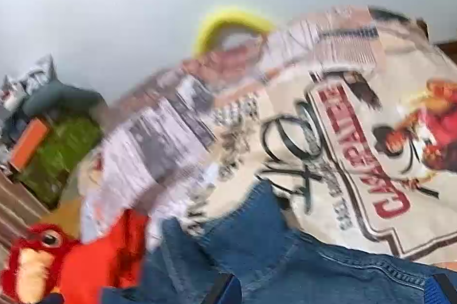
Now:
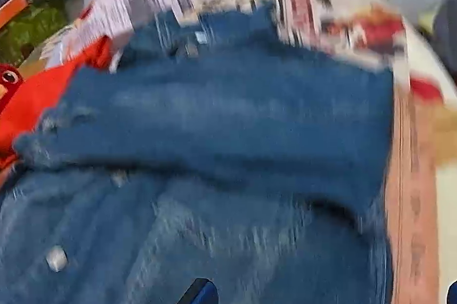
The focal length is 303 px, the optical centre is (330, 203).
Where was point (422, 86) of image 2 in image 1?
out of view
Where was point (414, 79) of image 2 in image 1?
out of view
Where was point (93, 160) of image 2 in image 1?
out of view
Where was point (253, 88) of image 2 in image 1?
out of view
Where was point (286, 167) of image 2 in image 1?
out of view
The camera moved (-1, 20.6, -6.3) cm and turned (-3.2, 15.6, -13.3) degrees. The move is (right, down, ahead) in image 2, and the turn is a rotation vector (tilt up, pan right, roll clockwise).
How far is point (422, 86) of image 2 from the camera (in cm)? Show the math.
Same point in image 1: out of view, so can't triangulate
Depth by eye ≈ 42.0 cm
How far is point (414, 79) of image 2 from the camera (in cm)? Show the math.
Same point in image 1: out of view, so can't triangulate
Depth by eye ≈ 42.5 cm
